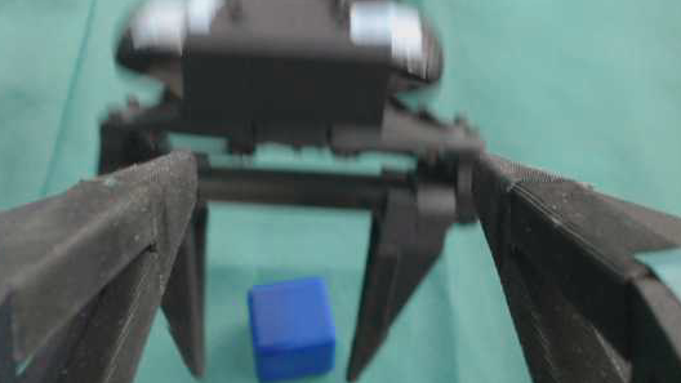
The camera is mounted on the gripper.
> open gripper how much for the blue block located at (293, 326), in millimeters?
Around 38mm.
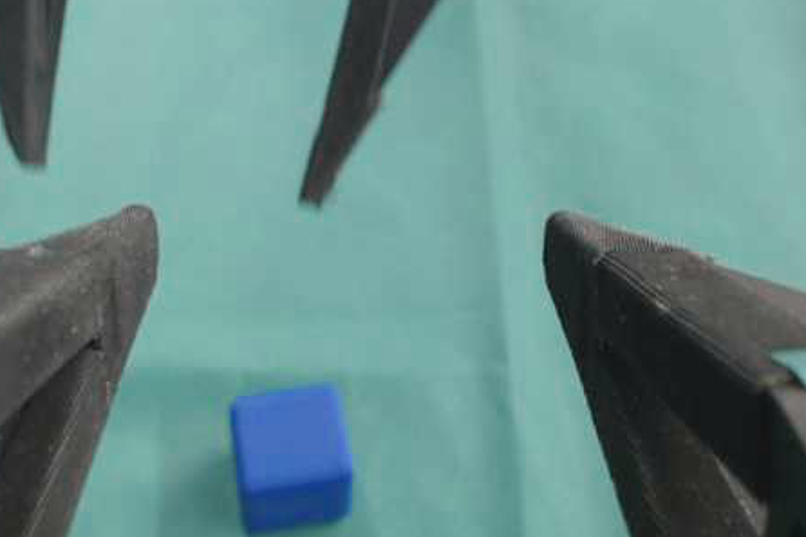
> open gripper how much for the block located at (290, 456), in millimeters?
Around 39mm.
